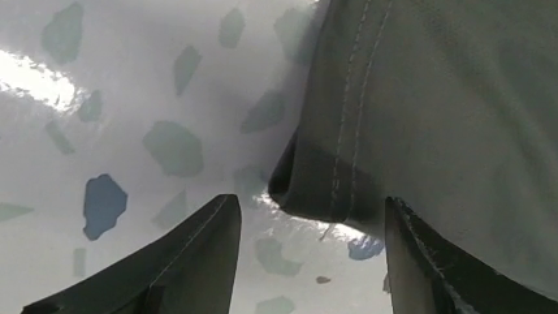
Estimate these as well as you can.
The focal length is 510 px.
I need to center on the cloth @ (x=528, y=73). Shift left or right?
That's right.
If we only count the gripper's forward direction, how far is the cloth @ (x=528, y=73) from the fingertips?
About 4.4 centimetres.
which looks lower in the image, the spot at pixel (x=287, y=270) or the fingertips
In the image, the spot at pixel (x=287, y=270) appears lower than the fingertips.
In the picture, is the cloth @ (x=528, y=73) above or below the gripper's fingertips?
In the picture, the cloth @ (x=528, y=73) is above the gripper's fingertips.
